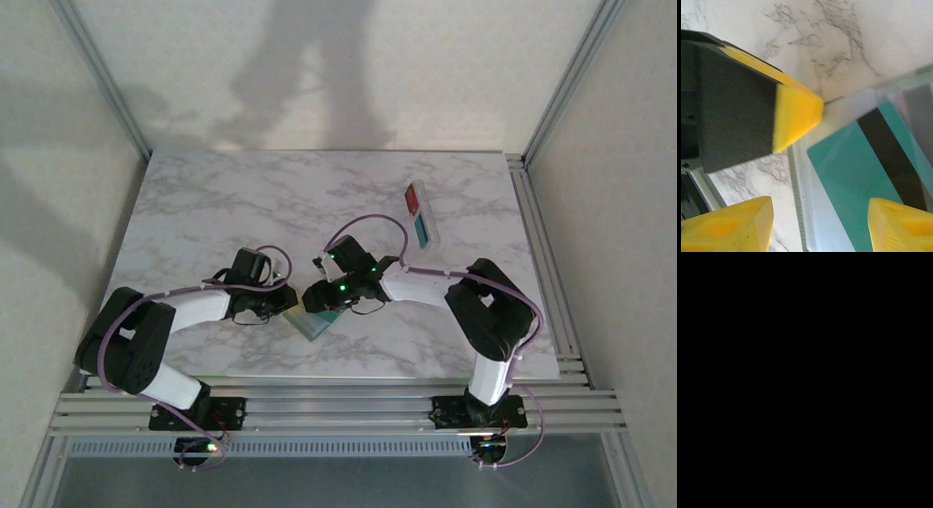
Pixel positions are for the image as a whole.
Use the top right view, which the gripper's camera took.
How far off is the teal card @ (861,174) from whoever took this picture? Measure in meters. 0.109
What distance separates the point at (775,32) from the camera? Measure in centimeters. 16.9
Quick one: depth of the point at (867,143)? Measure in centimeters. 10.8
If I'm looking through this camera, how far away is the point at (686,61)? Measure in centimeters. 8.6
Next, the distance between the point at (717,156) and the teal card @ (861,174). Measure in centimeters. 7.3
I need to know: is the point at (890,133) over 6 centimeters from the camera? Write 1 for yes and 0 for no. 1
